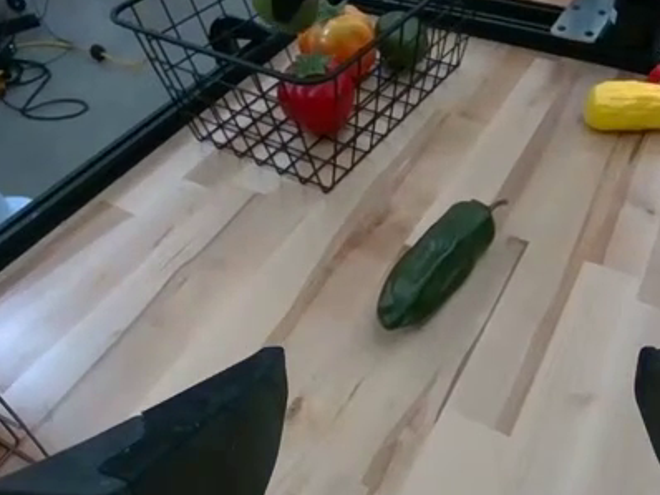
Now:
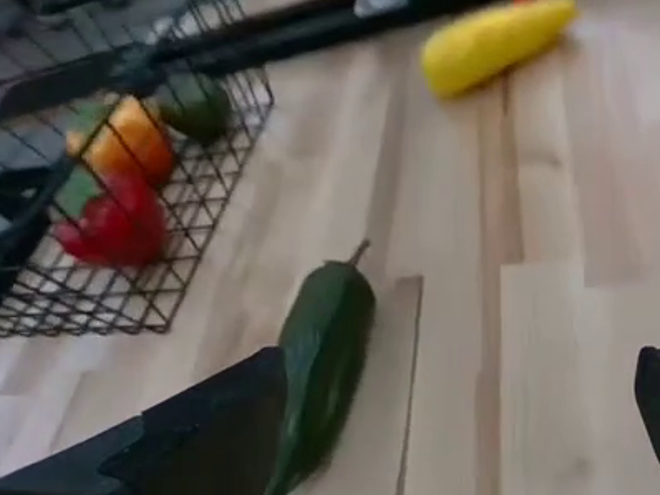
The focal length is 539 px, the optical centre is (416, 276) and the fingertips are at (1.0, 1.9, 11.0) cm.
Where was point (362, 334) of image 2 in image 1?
[475, 258]
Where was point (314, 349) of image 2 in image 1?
[448, 249]
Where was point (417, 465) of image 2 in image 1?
[481, 352]
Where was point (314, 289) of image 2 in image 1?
[460, 214]
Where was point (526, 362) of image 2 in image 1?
[577, 325]
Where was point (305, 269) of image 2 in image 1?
[450, 198]
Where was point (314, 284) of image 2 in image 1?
[458, 210]
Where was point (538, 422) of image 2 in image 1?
[570, 362]
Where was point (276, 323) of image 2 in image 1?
[412, 224]
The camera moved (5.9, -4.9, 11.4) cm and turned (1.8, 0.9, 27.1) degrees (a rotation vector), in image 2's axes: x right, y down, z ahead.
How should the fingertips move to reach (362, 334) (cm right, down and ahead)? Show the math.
Match in image 1: (475, 258)
Lens distortion: small
Without the rotation = (475, 258) rotated by (-1.8, -0.9, -27.1) degrees = (456, 251)
Disparity in x = 456 − 362 = 94 px
Pixels from centre = 456 − 416 = 40 px
Depth = (focal length × move right − pixels from centre × move ahead) ÷ disparity = (539 × 5.9 − 40 × 11.4) ÷ 94 = (3180.1 − 456) ÷ 94 = 2724.1 ÷ 94 = 29.0 cm
Right of the camera = (x − centre x) × depth ÷ focal length = (362 − 416) × 29.0 ÷ 539 = -2.9 cm
Down from the camera = (y − centre y) × depth ÷ focal length = (334 − 276) × 29.0 ÷ 539 = 3.1 cm
Offset = (right, down, depth) − fingertips = (-2.9, 3.1, 29.0) − (1.0, 1.9, 11.0) = (-3.9, 1.2, 18.0) cm
Is that point where the fingertips would close? no
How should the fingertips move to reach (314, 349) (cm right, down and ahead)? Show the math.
Match in image 1: (448, 249)
Lens distortion: small
Without the rotation = (448, 249) rotated by (-1.8, -0.9, -27.1) degrees = (428, 256)
Disparity in x = 428 − 314 = 114 px
Pixels from centre = 428 − 416 = 12 px
Depth = (focal length × move right − pixels from centre × move ahead) ÷ disparity = (539 × 5.9 − 12 × 11.4) ÷ 114 = (3180.1 − 136.8) ÷ 114 = 3043.3 ÷ 114 = 26.7 cm
Right of the camera = (x − centre x) × depth ÷ focal length = (314 − 416) × 26.7 ÷ 539 = -5.1 cm
Down from the camera = (y − centre y) × depth ÷ focal length = (349 − 276) × 26.7 ÷ 539 = 3.6 cm
Offset = (right, down, depth) − fingertips = (-5.1, 3.6, 26.7) − (1.0, 1.9, 11.0) = (-6.1, 1.7, 15.7) cm
Is that point where the fingertips would close? no
